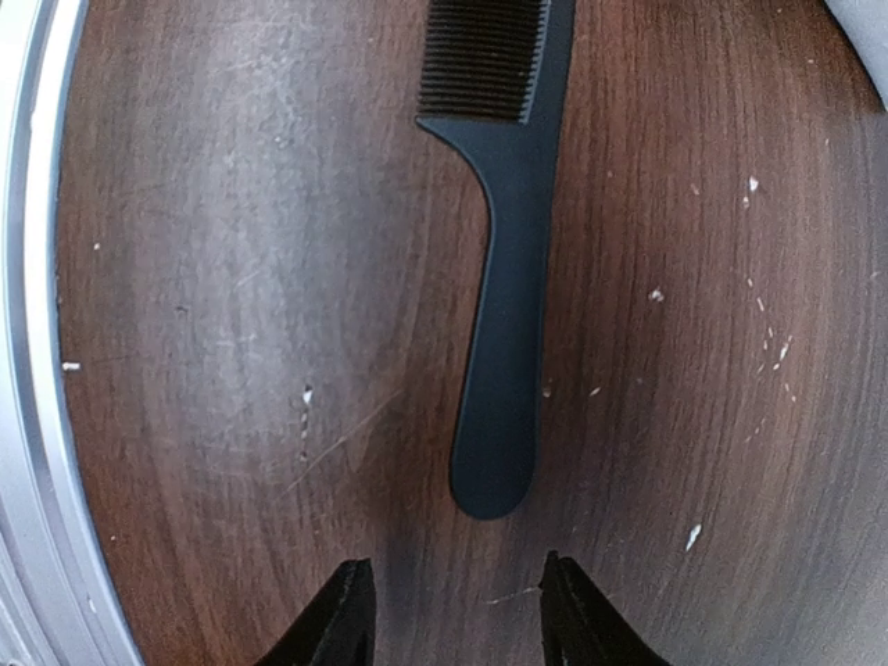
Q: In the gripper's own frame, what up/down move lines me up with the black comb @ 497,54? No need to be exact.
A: up by 11cm
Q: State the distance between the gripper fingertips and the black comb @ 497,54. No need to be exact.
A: around 12cm
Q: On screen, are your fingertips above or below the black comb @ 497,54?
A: below
